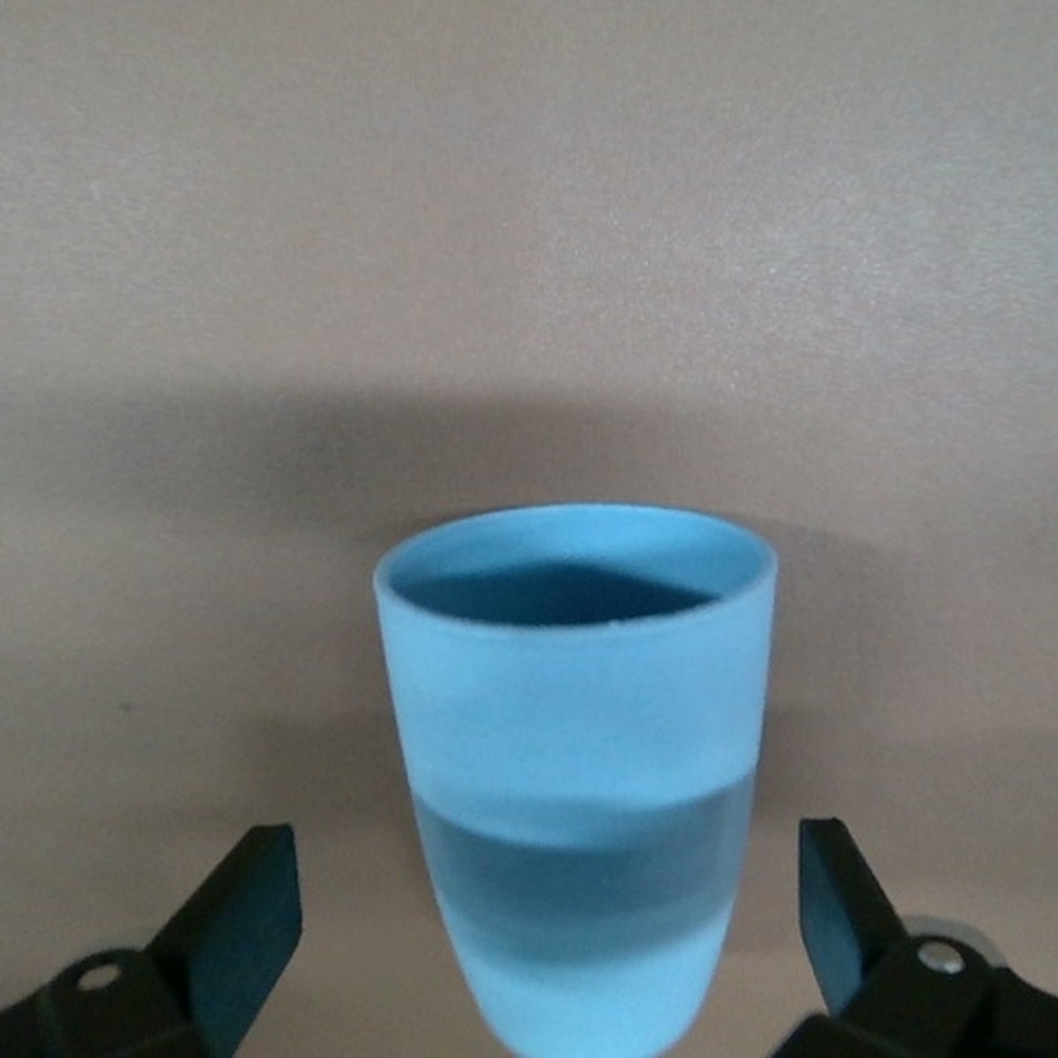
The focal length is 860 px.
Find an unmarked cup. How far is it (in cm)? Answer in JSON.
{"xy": [580, 644], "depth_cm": 15.9}
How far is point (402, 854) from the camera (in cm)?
23.0
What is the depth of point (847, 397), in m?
0.20
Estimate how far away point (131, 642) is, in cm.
22.0
